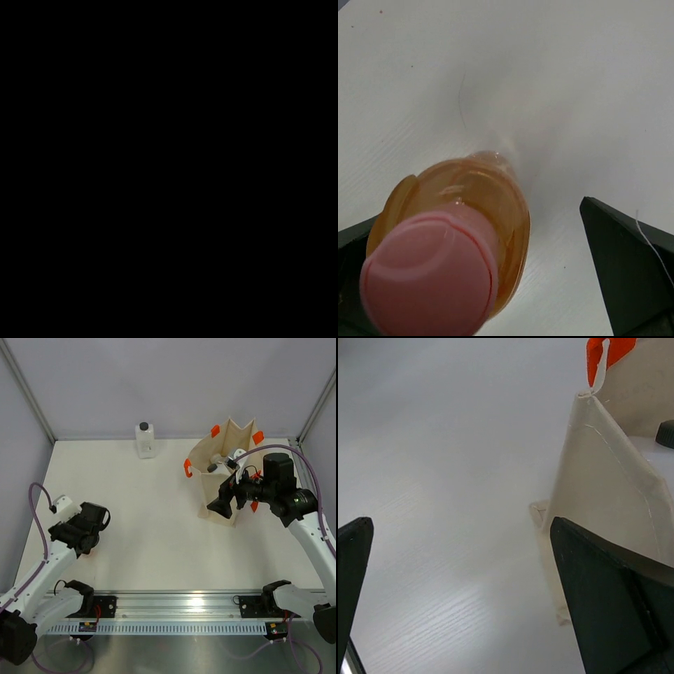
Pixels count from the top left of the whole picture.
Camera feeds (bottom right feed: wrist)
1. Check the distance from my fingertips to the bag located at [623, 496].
approximately 0.116 meters
